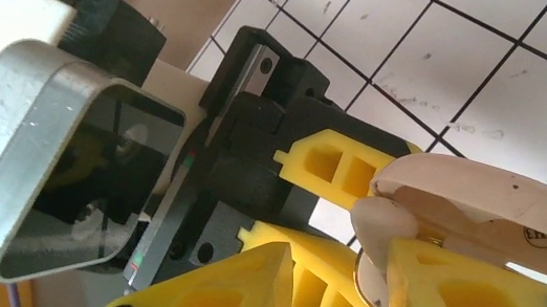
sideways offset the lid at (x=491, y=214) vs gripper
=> right 3.1 cm
